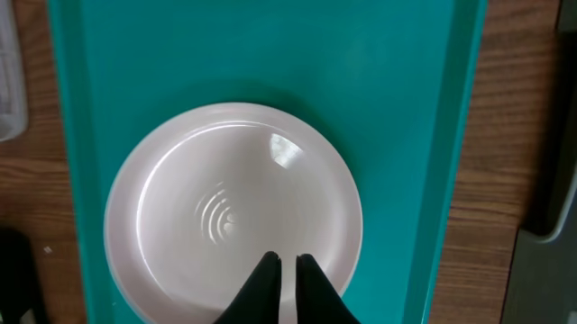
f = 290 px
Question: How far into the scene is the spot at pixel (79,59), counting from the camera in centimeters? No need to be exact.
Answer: 22 centimeters.

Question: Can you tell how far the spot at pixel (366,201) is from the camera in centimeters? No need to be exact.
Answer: 24 centimeters.

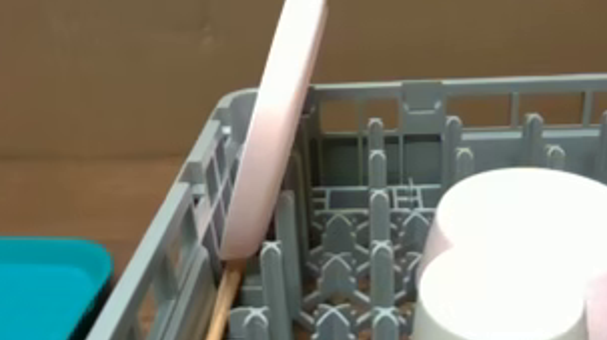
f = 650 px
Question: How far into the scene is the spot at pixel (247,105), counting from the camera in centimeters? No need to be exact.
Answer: 51 centimeters.

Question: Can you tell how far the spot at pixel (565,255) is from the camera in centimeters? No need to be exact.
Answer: 29 centimeters.

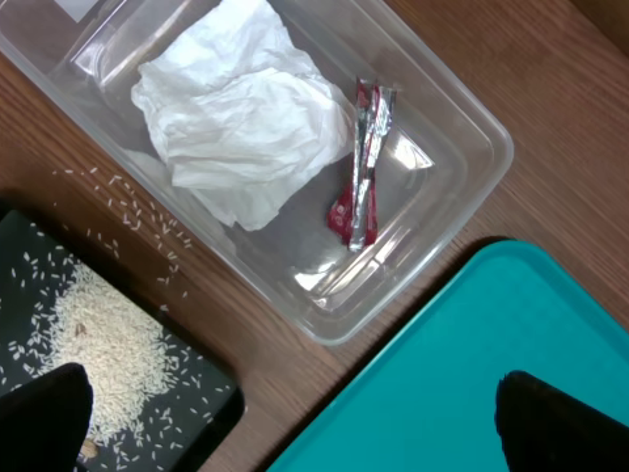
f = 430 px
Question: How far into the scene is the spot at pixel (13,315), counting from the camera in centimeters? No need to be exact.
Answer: 35 centimeters.

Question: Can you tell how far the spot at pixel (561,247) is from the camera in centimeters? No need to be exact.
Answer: 40 centimeters.

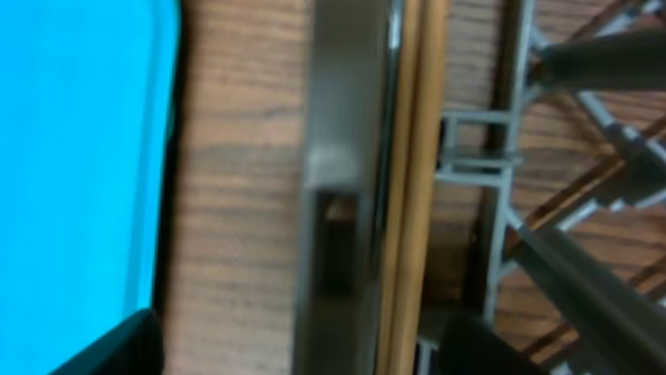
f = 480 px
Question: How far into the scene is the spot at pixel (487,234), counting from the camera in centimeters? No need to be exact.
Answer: 16 centimeters.

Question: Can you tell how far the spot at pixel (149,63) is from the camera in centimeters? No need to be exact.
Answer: 16 centimeters.

